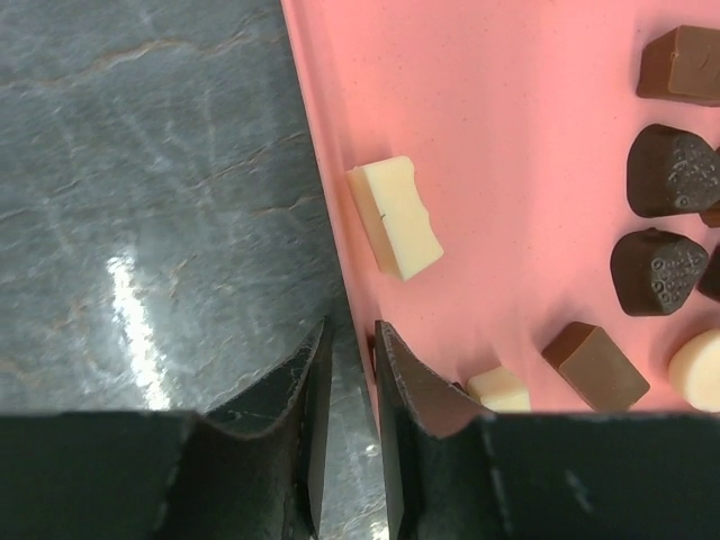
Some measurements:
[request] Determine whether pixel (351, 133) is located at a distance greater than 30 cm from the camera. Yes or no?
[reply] No
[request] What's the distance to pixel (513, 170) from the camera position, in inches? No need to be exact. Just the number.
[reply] 6
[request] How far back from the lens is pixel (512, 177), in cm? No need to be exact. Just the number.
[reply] 15
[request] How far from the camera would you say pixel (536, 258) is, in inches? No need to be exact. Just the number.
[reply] 6
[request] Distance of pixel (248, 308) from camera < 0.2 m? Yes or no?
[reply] Yes
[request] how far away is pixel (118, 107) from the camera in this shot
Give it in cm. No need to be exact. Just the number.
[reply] 13
